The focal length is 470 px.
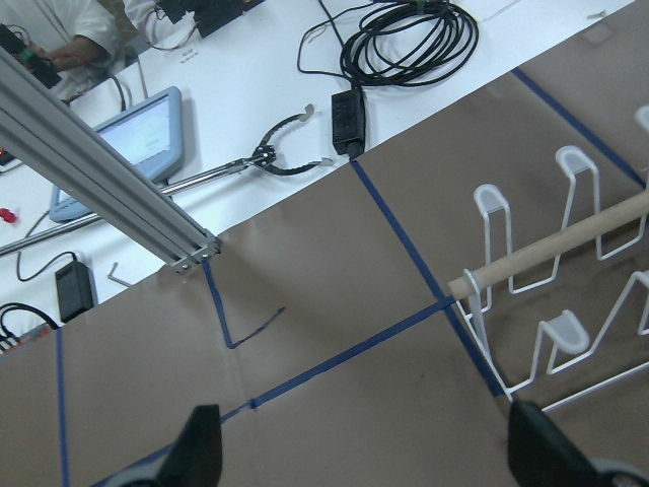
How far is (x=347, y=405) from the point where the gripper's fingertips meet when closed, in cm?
33.7

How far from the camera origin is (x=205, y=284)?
614 millimetres

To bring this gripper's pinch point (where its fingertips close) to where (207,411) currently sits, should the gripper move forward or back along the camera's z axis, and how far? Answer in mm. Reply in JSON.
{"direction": "back", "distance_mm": 20}

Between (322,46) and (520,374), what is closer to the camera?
(520,374)

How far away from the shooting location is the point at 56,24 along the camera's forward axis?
132.0 centimetres

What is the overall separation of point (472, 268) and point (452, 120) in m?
0.210

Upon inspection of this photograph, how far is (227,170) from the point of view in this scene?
0.774 metres

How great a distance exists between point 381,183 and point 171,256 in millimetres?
282

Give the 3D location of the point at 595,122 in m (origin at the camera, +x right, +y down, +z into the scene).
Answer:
(0.304, -0.137, 0.531)

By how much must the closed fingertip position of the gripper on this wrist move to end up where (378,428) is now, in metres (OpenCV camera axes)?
(0.039, 0.122, 0.298)

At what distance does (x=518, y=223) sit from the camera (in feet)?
1.661

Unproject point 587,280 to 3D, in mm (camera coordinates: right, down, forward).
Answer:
(253, 36, 456)

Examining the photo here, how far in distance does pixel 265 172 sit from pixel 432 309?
1.317ft

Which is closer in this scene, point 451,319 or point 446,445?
point 446,445

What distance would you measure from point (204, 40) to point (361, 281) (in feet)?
2.524

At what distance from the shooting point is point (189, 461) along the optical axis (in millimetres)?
114

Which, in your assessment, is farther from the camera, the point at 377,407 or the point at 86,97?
the point at 86,97

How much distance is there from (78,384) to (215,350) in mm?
204

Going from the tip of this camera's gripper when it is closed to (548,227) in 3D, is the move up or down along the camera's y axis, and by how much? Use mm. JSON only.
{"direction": "up", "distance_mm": 74}

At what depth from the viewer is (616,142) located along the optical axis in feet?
1.677

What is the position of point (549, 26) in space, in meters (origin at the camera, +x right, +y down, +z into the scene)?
(0.342, -0.333, 0.722)

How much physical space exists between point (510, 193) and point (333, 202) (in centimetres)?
21.3

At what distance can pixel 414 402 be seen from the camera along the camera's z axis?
0.459 metres

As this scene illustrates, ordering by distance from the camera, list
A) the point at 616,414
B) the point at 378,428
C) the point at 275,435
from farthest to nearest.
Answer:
the point at 275,435 → the point at 378,428 → the point at 616,414

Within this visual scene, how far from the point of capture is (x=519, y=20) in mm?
748

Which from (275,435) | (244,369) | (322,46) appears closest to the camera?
(275,435)

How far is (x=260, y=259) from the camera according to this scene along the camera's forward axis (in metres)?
0.604
